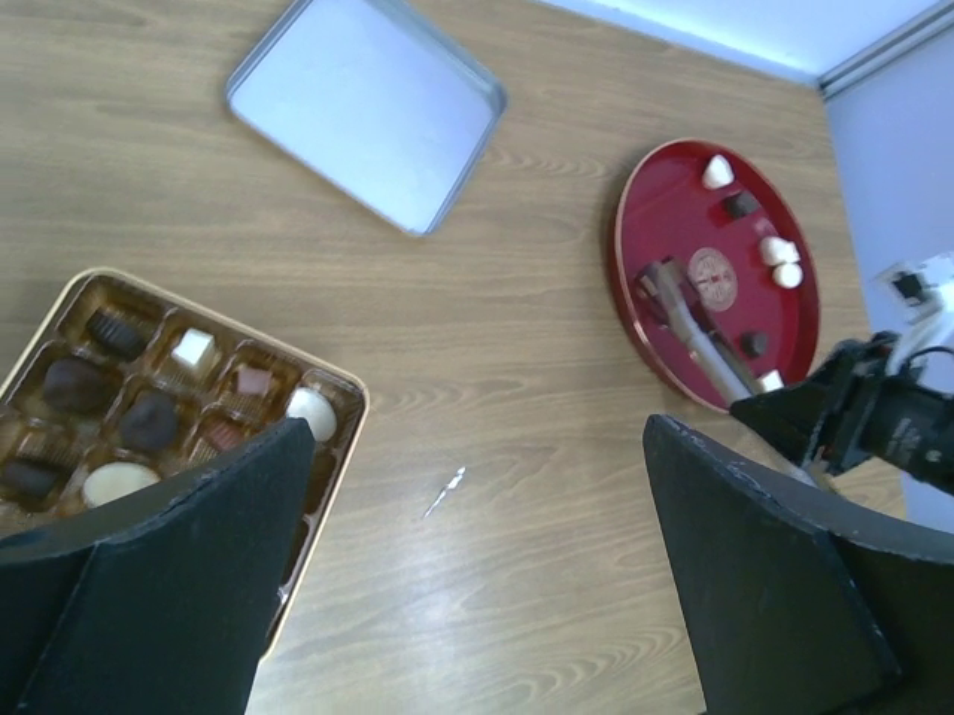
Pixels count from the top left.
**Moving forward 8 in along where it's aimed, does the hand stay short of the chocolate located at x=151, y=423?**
no

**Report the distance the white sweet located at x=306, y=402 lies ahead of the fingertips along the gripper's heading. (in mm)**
roughly 143 mm

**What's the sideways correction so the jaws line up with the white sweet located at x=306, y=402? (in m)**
0.114 m to the left

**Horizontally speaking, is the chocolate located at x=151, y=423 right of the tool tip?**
no

